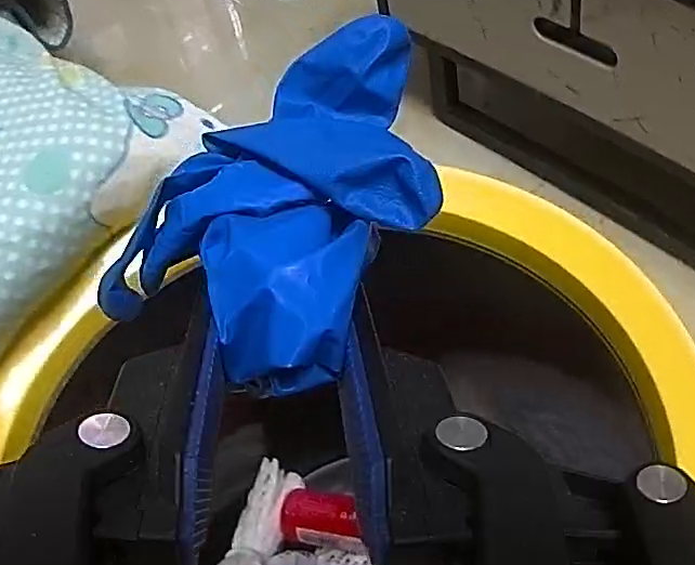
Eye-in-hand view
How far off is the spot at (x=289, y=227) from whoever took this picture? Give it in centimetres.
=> 11.2 cm
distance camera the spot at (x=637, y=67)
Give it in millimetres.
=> 598 mm
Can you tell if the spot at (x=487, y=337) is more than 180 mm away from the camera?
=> yes
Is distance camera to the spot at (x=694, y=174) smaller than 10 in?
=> no
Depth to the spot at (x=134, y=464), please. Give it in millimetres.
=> 79 mm
